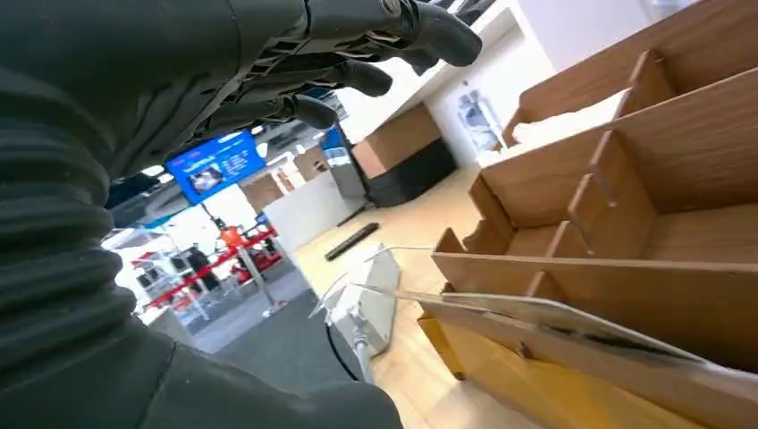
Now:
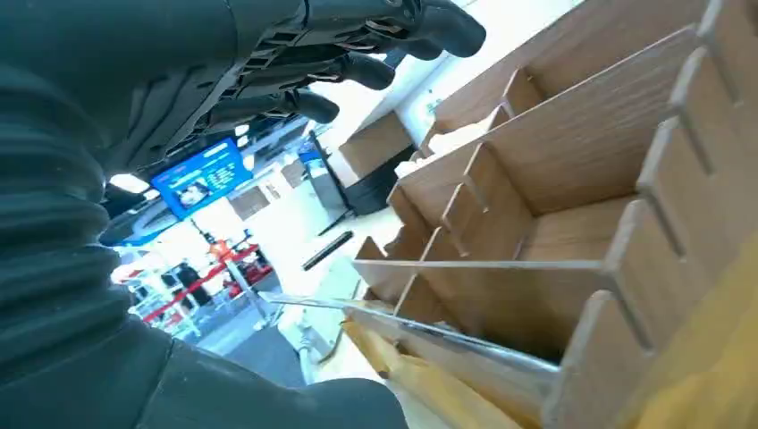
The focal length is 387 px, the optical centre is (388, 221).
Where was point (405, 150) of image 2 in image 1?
[432, 143]
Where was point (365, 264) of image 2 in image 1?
[454, 258]
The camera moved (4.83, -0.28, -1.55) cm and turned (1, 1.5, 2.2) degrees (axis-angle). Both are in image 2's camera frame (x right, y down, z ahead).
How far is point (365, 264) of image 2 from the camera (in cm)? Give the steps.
Match in image 1: (454, 258)
Lens distortion: small
Corrected for the turn = (454, 258) rotated by (-1, -1.5, -2.2) degrees = (445, 262)
Disparity in x = 445 − 365 = 80 px
Pixels from centre = 445 − 388 = 57 px
Depth = (focal length × move right − pixels from centre × move ahead) ÷ disparity = (387 × 4.83 − 57 × (-1.55)) ÷ 80 = (1869.21 − (-88.35)) ÷ 80 = 1957.56 ÷ 80 = 24.5 cm
